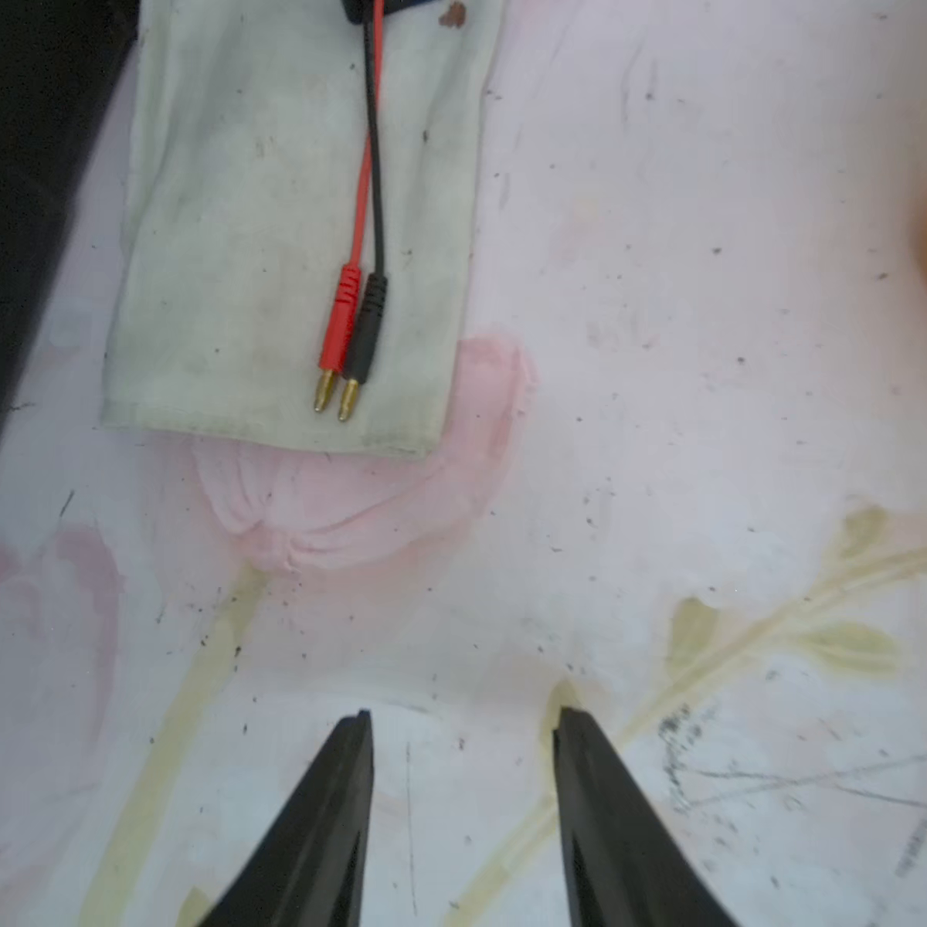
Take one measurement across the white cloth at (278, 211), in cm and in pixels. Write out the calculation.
True size ≈ 11.4 cm
Opposite edges: (127, 196), (472, 232)
Size in the image = √((472 − 127)² + (232 − 196)²) = 347 px
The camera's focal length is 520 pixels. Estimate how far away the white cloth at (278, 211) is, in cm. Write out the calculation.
Distance from the camera = focal length × true size ÷ size in the image = 520 × 11.4 ÷ 347 = 17.1 cm
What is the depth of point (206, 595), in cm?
16.2
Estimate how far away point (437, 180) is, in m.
0.174
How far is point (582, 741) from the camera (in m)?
0.084
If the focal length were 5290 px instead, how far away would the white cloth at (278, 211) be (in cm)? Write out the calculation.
Distance from the camera = focal length × true size ÷ size in the image = 5290 × 11.4 ÷ 347 = 173.8 cm
